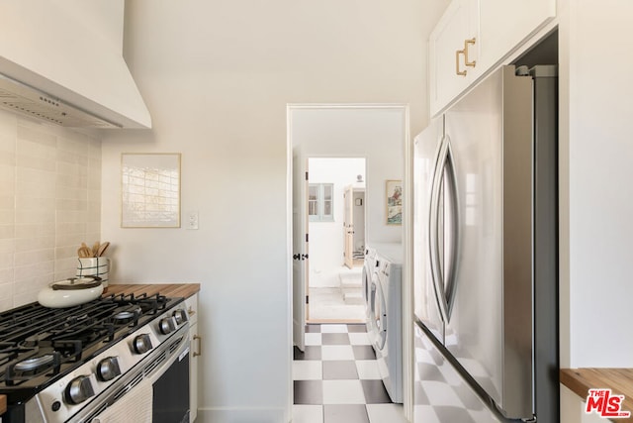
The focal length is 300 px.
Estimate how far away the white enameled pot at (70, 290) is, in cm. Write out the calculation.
Edges: (37, 299), (103, 285)
Real span: about 31.9 cm
Span in pixels = sqrt((103 - 37)^2 + (299 - 285)^2) = 67 px
Distance = focal length * real span / span in pixels = 300 * 31.9 / 67 = 142.8 cm
